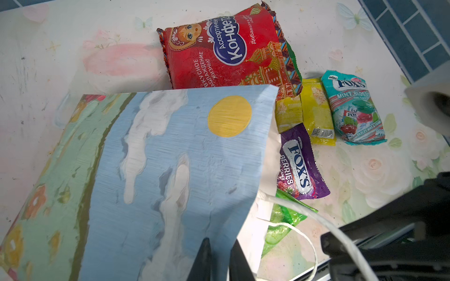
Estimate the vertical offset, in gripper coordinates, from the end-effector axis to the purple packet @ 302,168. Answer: Down: 59 mm.
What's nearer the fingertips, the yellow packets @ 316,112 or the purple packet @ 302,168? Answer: The purple packet.
